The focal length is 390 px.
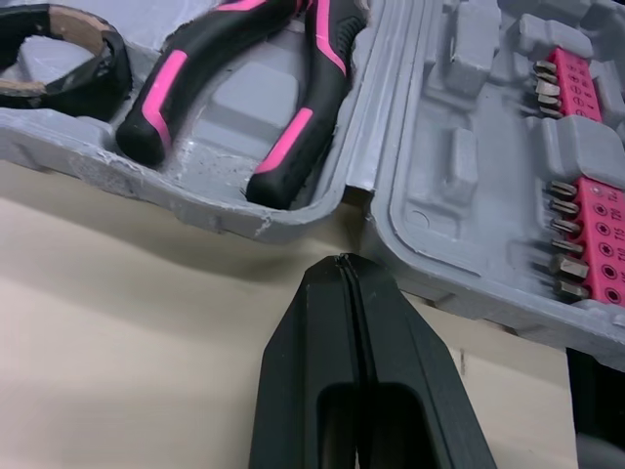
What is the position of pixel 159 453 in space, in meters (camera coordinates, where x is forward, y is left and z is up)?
(0.084, 0.033, -0.048)

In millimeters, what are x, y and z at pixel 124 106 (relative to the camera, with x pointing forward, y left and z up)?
(116, 56, 38)

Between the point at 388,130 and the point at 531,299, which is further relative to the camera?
the point at 388,130

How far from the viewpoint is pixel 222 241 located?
0.351 ft

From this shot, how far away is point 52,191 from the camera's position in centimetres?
10.5

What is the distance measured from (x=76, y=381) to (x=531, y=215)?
0.460ft

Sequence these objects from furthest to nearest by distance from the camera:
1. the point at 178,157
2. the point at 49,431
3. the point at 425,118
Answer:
1. the point at 425,118
2. the point at 178,157
3. the point at 49,431

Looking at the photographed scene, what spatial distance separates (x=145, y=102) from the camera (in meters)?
0.099

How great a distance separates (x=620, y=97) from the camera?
16.6 centimetres

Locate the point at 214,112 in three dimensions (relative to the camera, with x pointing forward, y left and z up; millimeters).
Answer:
(121, 30, 38)

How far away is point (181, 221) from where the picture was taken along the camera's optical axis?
0.106 m

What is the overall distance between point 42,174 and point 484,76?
0.155 meters

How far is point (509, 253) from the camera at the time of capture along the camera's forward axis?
0.120 metres

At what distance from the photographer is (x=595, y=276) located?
0.110 m

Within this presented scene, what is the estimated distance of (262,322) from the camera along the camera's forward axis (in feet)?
0.334

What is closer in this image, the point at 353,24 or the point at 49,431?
the point at 49,431

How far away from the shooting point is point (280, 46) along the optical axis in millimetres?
144

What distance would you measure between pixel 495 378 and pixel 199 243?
0.092 metres

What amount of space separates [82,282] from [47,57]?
0.070m

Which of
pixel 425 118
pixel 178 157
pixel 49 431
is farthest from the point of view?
pixel 425 118

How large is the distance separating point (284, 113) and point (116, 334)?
0.269 feet

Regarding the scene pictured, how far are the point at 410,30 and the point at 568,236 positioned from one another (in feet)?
0.314

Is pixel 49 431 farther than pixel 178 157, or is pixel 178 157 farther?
pixel 178 157
